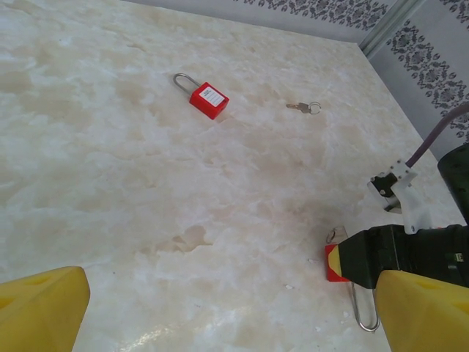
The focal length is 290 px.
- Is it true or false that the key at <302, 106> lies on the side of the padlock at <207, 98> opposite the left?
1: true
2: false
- 1: true
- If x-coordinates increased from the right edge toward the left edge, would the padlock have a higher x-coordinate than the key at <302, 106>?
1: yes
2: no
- 1: yes
